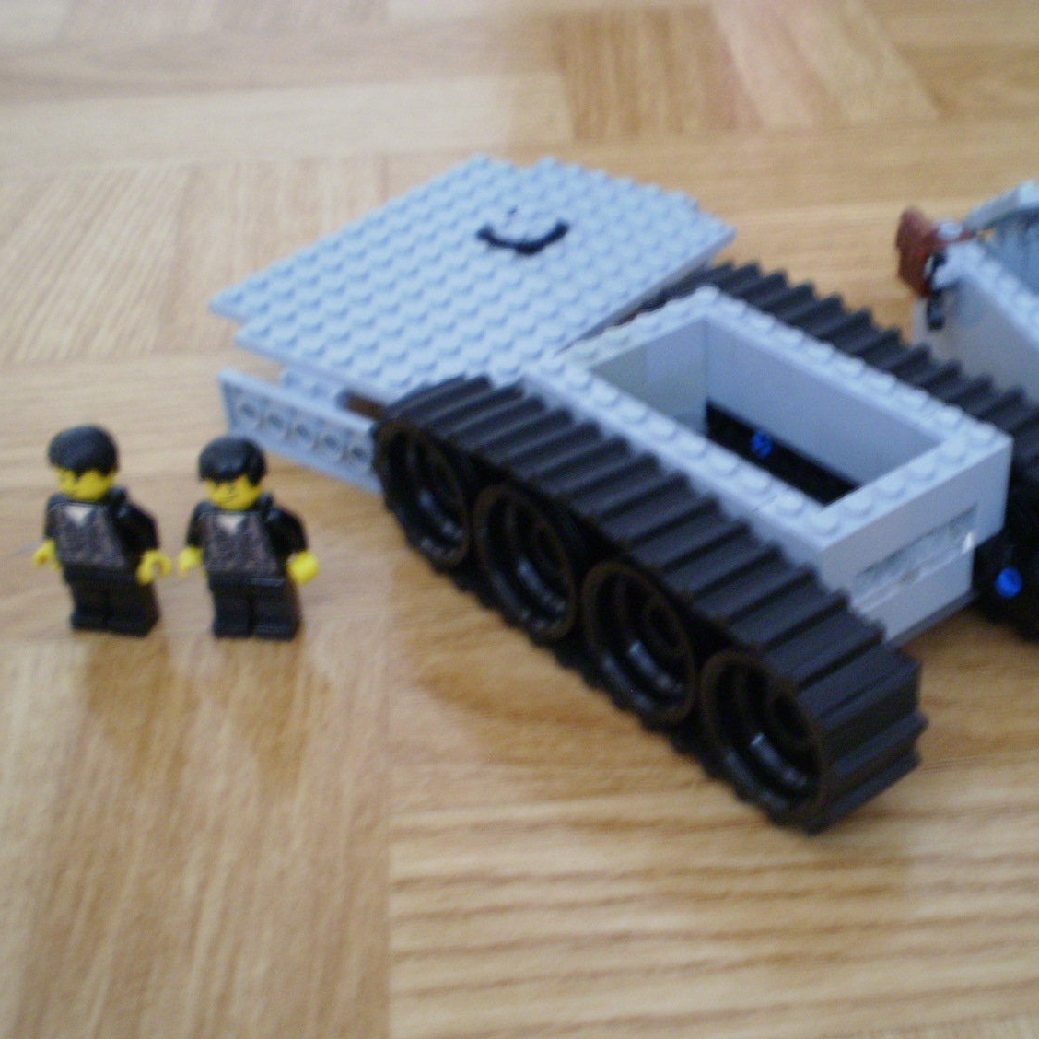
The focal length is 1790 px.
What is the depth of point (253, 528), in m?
0.332
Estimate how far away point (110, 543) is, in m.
0.333
